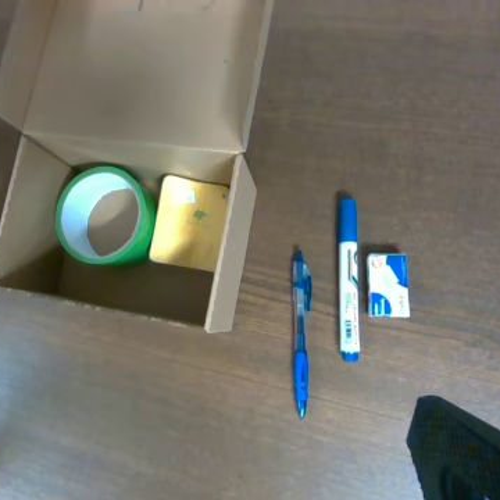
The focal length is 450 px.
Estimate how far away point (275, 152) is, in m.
0.431
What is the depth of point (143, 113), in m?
0.357
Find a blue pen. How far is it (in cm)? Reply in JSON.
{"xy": [302, 277], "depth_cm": 40.1}
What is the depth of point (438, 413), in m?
0.085
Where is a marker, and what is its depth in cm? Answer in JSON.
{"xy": [347, 247], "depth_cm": 38.8}
